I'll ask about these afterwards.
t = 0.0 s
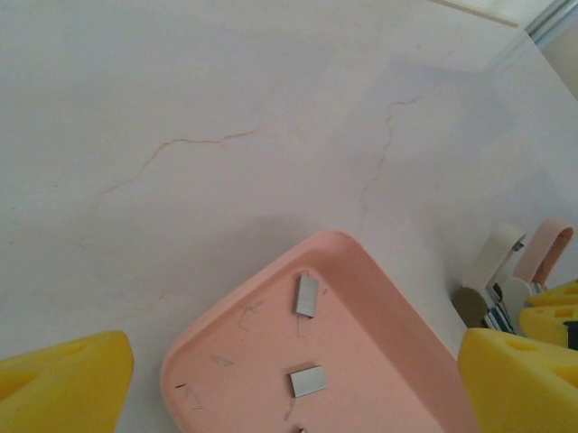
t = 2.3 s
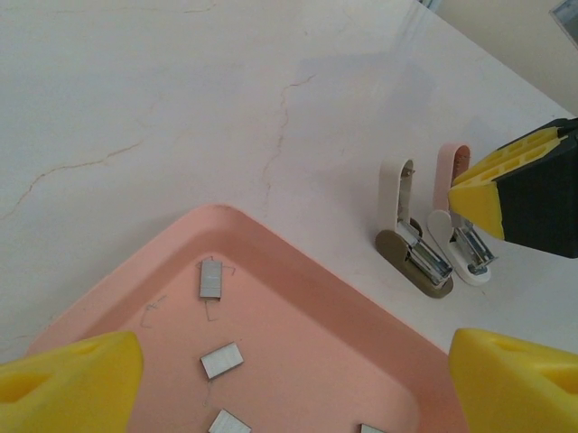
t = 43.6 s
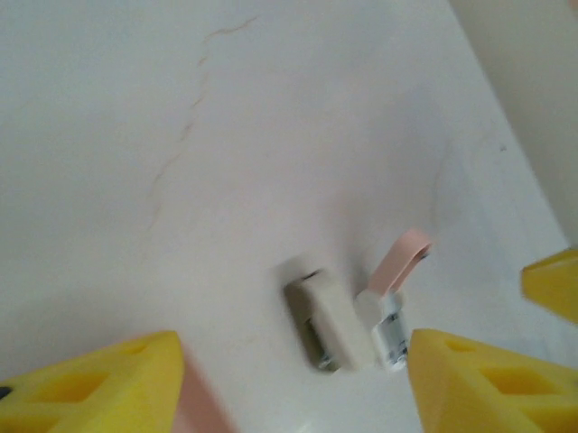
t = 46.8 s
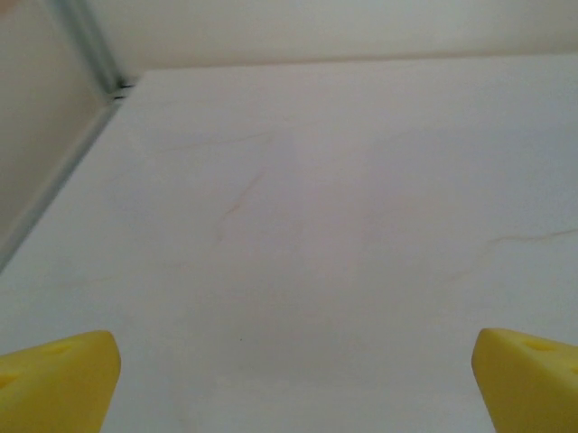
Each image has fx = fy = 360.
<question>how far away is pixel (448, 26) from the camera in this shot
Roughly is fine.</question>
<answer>roughly 45 centimetres</answer>
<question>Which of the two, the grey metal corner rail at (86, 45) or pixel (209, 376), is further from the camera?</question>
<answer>the grey metal corner rail at (86, 45)</answer>
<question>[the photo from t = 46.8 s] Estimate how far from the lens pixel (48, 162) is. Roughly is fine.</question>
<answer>roughly 43 centimetres</answer>
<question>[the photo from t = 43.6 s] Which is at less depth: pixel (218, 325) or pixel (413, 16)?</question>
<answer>pixel (218, 325)</answer>
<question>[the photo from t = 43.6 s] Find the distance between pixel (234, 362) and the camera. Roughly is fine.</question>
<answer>roughly 21 centimetres</answer>
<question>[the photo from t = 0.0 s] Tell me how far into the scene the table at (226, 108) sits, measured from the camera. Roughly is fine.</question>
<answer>roughly 28 centimetres</answer>
